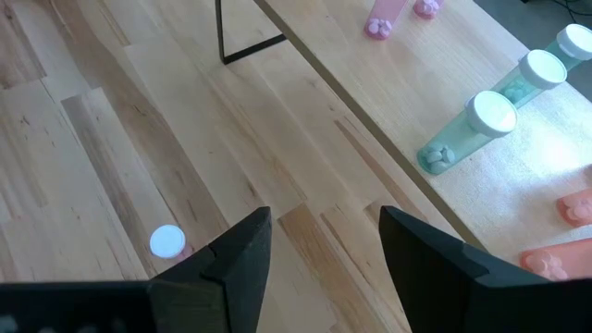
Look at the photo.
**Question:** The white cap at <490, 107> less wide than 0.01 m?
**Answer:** No

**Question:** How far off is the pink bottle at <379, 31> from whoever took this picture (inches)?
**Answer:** Estimated at 10 in.

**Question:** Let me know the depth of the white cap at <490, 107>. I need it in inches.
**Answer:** 6 in from the camera.

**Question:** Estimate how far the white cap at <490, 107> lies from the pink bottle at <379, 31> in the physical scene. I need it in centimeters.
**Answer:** Estimated: 13 cm.

